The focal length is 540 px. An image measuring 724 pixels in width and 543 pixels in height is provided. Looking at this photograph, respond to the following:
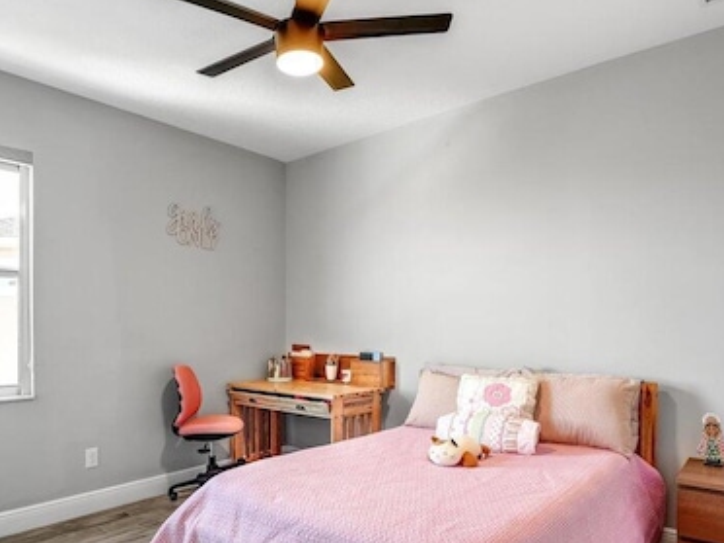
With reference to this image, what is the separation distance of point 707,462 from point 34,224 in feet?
12.8

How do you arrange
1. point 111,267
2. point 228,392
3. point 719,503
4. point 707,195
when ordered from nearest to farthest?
point 719,503, point 707,195, point 111,267, point 228,392

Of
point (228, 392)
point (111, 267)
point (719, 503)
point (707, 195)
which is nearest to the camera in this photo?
point (719, 503)

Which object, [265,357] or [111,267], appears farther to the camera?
[265,357]

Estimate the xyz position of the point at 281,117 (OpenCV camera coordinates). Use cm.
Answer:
(-59, -108, 394)

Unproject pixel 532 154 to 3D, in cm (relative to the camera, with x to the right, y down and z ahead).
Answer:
(105, -71, 355)

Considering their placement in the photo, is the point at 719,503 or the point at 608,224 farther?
the point at 608,224

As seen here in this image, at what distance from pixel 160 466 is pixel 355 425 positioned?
1462 millimetres

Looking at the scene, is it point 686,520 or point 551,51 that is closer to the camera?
point 686,520

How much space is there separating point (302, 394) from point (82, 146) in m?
2.20

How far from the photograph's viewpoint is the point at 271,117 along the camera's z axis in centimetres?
394

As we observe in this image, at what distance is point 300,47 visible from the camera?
225 centimetres

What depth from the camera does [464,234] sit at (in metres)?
3.81

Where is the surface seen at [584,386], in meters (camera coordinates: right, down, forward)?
(1.20, 0.64, 2.95)

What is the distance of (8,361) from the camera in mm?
3077

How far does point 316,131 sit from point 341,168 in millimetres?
435

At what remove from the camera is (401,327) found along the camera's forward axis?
4072mm

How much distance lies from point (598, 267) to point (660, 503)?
4.29ft

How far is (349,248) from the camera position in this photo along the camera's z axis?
4459 mm

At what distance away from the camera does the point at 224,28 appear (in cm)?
278

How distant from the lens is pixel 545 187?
3.48m

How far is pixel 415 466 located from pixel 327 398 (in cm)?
124

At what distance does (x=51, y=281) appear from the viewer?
3.24 meters
